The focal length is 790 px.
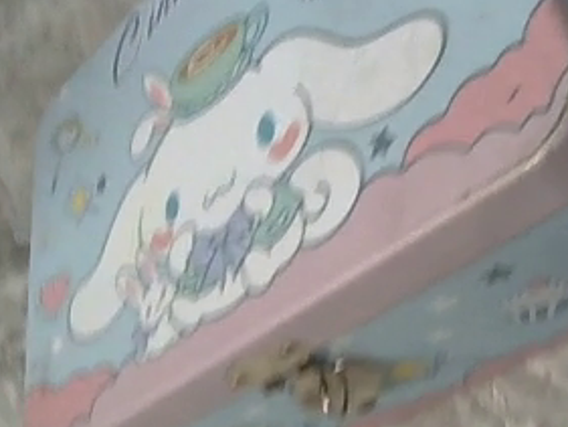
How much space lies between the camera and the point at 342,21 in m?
0.17

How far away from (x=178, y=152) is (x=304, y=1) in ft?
0.16

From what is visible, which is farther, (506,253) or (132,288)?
(132,288)

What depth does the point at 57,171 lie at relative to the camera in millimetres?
254

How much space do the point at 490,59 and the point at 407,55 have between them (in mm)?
20

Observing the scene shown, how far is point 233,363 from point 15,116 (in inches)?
16.20

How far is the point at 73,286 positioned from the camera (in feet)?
0.73

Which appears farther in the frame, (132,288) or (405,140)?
(132,288)

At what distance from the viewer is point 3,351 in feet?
1.41

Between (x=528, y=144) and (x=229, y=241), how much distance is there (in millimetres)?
73

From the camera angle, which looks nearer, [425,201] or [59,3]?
[425,201]

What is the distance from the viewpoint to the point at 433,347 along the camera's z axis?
175mm

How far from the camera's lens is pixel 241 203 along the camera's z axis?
0.572ft

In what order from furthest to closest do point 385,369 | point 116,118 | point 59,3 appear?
1. point 59,3
2. point 116,118
3. point 385,369

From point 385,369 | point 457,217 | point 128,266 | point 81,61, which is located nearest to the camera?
point 457,217

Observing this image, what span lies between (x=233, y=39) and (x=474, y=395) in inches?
4.29

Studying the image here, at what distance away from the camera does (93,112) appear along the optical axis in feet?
0.81

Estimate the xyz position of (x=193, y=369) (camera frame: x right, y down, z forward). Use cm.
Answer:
(-1.9, 3.3, 16.9)

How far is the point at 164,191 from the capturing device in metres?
0.20

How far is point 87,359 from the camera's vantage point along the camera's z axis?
0.20m

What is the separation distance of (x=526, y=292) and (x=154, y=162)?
0.10m

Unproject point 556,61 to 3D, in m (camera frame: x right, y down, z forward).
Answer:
(0.043, -0.024, 0.123)

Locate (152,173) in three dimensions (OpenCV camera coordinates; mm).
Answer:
(-33, -10, 208)
